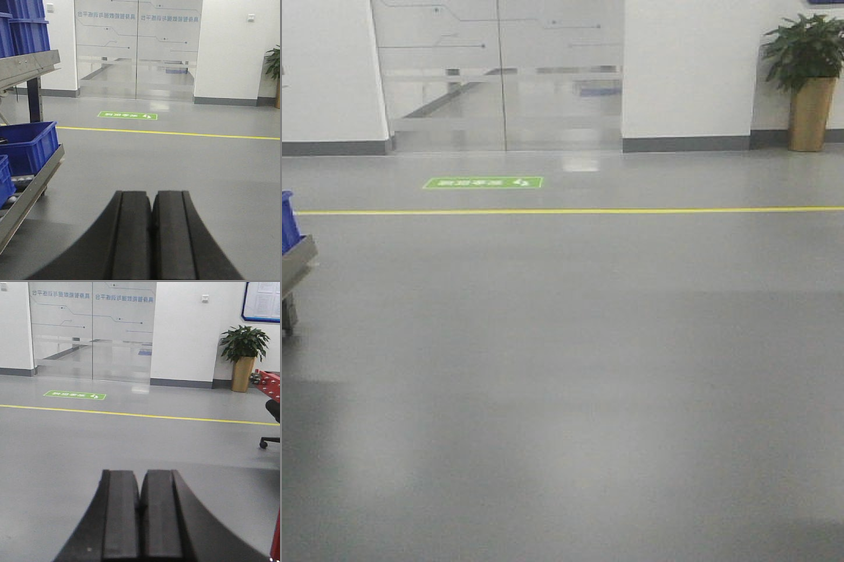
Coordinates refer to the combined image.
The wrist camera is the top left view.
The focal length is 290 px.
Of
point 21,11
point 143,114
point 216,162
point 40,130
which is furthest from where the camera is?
point 143,114

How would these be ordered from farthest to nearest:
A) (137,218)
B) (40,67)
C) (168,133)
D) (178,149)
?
(168,133) > (178,149) > (40,67) > (137,218)

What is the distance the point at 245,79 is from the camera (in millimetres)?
4163

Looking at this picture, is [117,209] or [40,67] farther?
[40,67]

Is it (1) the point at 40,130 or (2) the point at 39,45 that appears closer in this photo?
(2) the point at 39,45

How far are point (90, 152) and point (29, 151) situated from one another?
1166mm

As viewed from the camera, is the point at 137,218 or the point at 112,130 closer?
the point at 137,218

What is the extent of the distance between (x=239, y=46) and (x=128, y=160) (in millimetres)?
2714

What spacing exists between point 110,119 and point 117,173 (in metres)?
1.365

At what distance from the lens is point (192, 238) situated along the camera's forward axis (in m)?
0.091

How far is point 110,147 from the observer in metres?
2.600

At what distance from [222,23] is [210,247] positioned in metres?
4.354

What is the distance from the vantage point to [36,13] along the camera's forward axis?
132.2cm

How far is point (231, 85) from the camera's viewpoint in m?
4.210

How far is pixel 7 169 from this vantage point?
1.180m

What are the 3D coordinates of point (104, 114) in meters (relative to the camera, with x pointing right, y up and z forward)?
(-0.446, 0.331, 3.638)

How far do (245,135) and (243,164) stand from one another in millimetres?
761

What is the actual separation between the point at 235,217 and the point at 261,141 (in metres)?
1.428

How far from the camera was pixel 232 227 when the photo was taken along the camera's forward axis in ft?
5.222

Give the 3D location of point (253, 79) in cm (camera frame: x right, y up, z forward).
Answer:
(167.6, 90.1, 415.6)

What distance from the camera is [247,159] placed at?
2.458 m

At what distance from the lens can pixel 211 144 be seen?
9.025ft

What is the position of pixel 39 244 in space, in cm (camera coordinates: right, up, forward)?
(-48.6, -50.6, 143.7)
